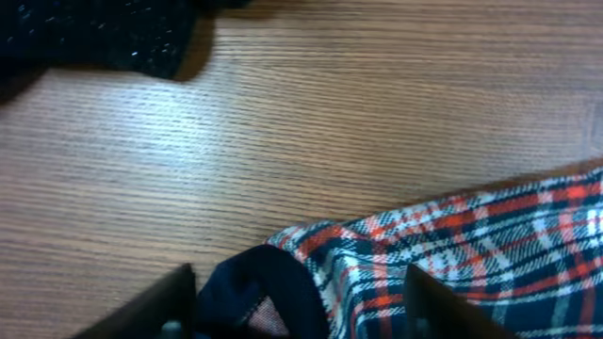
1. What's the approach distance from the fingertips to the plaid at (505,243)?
Around 3.7 cm to go.
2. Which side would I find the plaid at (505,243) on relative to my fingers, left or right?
I'd say right.
